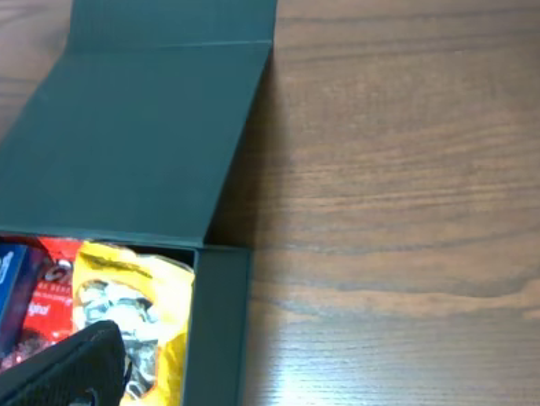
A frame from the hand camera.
**Which way along the image's horizontal axis does the box at (106, 167) need to go to meet the blue packet at (14, 260)? Reply with left or right.**
left

**gripper close to the yellow packet at (133, 288): should it move right or left to back off?**
right

**Which direction on screen, down or up, brings the box at (106, 167) to the yellow packet at (133, 288)?**
down

